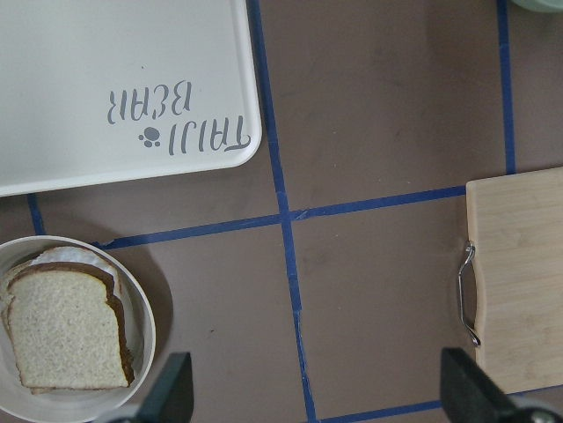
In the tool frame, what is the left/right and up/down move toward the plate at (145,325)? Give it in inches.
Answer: left 6.1 in; down 3.4 in
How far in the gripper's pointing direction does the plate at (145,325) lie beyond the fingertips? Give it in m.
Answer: roughly 0.251 m
